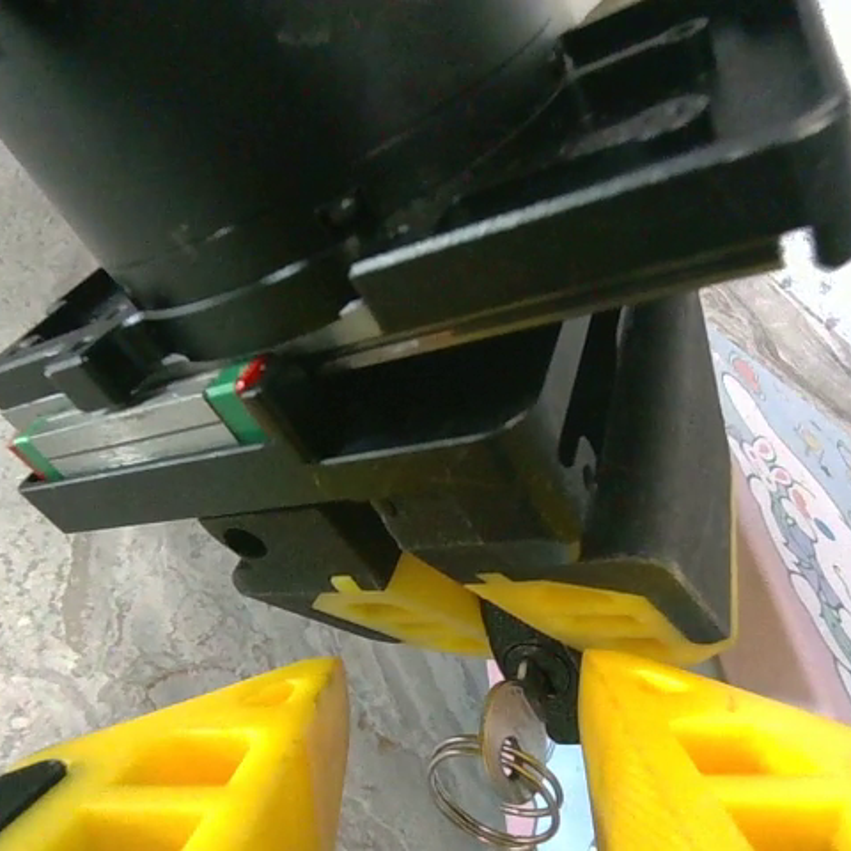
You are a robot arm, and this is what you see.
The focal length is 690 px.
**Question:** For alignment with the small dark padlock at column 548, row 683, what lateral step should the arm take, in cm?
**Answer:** Close to 1.3 cm to the right.

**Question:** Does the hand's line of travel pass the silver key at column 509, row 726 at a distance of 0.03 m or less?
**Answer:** yes

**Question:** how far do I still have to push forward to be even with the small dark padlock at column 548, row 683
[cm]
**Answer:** It's 1.2 cm.

